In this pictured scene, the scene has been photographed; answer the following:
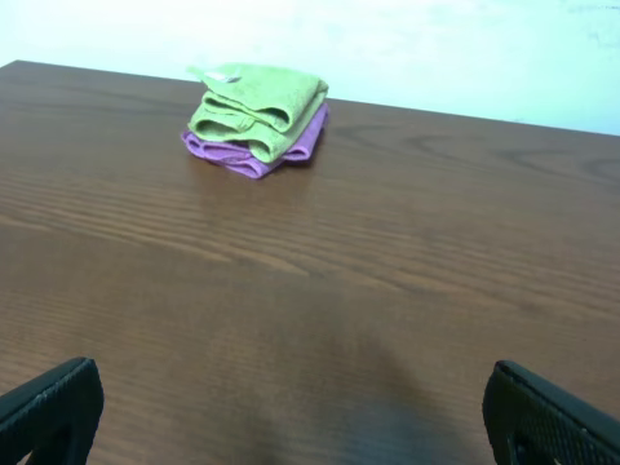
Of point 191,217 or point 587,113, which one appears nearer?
point 191,217

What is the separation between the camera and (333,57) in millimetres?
588

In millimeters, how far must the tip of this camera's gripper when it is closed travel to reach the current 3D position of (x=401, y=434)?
175

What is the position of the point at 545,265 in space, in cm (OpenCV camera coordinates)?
(19.9, 2.8, 36.3)

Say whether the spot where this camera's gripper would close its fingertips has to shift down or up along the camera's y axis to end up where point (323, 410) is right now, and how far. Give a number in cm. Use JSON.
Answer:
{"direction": "down", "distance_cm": 7.0}

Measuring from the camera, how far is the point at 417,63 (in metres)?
0.58

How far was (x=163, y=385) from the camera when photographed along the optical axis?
0.813 ft

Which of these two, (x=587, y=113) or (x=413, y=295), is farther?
(x=587, y=113)

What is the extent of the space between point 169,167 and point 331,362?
274 mm

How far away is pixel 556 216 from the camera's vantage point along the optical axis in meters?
0.42

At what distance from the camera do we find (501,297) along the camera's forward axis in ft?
1.08

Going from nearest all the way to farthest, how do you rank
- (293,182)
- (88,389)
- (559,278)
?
(88,389) → (559,278) → (293,182)

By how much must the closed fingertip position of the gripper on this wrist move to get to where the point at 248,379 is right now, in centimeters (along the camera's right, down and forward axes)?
(-3.2, 5.7, 16.2)

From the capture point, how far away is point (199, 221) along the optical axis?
36.8 centimetres

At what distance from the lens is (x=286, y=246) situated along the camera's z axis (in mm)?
353

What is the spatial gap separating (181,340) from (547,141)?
20.05 inches

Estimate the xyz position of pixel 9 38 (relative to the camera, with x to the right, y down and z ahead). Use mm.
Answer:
(-477, -309, 637)

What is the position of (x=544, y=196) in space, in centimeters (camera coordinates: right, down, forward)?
(24.3, -3.7, 44.6)

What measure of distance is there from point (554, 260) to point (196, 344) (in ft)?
1.00

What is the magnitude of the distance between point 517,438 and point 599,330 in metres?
0.29

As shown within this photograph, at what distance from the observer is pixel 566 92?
569mm

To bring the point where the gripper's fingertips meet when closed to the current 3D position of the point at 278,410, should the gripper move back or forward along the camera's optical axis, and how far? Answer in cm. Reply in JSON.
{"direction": "forward", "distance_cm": 14.8}

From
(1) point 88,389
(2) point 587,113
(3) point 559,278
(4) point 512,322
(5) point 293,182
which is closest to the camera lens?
(1) point 88,389

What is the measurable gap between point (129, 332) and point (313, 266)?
144mm

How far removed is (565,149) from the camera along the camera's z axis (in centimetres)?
53.4

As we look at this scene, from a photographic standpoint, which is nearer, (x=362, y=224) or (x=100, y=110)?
(x=362, y=224)

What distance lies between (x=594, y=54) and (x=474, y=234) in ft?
1.12
